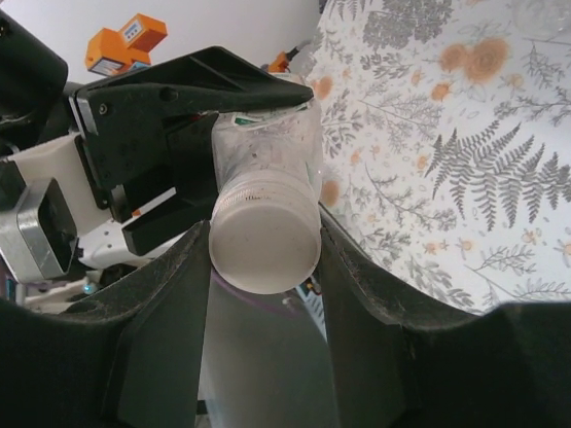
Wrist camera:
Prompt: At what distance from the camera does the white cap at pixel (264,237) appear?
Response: 13.3 cm

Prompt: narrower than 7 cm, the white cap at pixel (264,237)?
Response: yep

